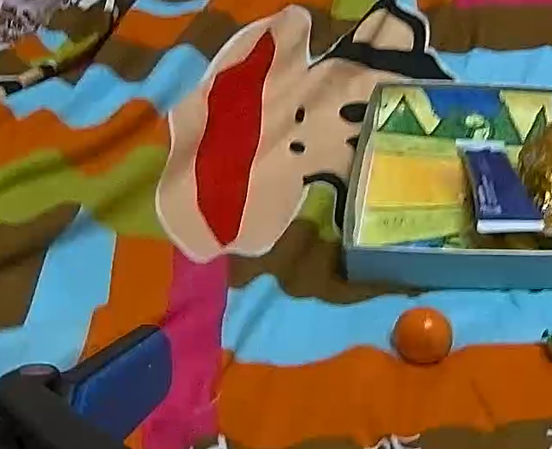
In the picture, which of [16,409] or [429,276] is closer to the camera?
[16,409]

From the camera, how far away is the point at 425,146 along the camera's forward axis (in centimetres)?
54.7

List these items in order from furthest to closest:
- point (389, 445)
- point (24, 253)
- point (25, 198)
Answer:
point (25, 198)
point (24, 253)
point (389, 445)

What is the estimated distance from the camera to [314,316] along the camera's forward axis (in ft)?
1.237

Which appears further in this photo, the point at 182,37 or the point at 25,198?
the point at 182,37

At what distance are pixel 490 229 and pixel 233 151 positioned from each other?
21.6 cm

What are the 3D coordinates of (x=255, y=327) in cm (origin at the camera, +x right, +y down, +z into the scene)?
(-1.2, 5.8, 35.3)

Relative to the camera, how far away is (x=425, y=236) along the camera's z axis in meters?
0.451

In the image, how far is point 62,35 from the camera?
2.255 ft

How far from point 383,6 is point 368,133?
0.177m

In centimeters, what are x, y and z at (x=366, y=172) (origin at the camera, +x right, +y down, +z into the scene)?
(7.3, -4.2, 51.3)

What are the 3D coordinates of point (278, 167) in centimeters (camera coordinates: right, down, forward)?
(0.2, -4.7, 51.8)

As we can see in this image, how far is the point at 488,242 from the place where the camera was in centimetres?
42.5

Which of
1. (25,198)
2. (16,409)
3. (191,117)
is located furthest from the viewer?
(191,117)

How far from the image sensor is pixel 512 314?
37.1cm

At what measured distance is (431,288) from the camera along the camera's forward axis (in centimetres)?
40.6

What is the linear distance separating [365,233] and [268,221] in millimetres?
72

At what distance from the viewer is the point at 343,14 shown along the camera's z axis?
628mm

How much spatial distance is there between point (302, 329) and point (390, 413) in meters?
0.084

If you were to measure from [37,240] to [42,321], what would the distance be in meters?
0.061

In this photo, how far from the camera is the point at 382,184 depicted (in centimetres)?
50.8

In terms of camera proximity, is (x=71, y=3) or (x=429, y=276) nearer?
(x=429, y=276)

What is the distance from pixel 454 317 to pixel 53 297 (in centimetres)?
23.9
